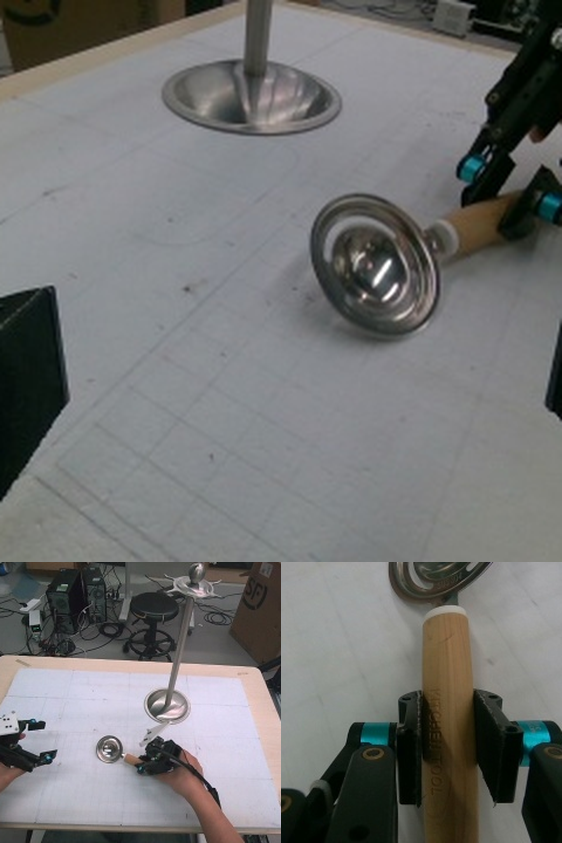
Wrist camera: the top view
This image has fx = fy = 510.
The small steel ladle bowl seen at [373, 263] lies at roughly 25.3 centimetres from the camera.
In camera coordinates, the short wooden handle seen at [476, 228] has a depth of 27.6 centimetres.
Point [448, 160] is at a depth of 37.2 centimetres.
The estimated depth of point [122, 48] from the camera is 49.6 centimetres.
Measured from the camera, point [40, 228] is 26.6 centimetres away.
